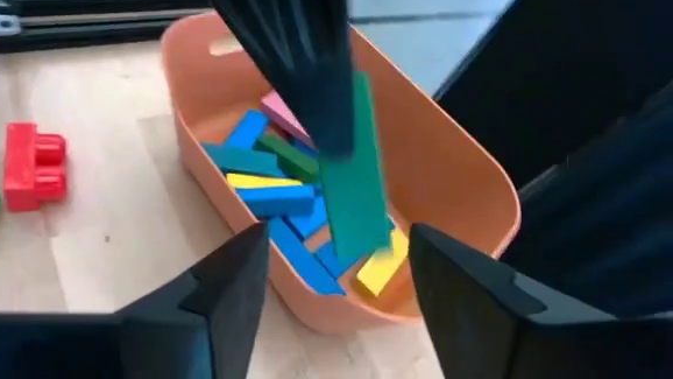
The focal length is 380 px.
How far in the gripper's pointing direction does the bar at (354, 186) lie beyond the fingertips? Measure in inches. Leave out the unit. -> 1.7
